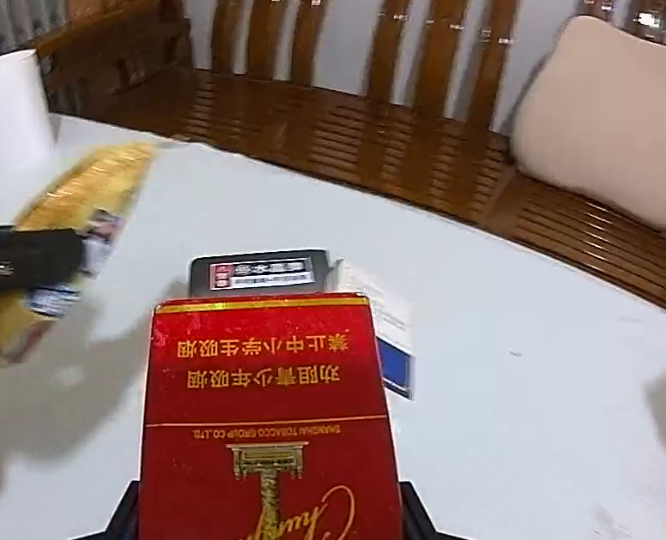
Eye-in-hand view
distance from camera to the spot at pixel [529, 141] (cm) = 99
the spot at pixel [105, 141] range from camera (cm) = 57
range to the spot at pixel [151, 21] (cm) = 130
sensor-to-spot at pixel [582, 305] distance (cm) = 40
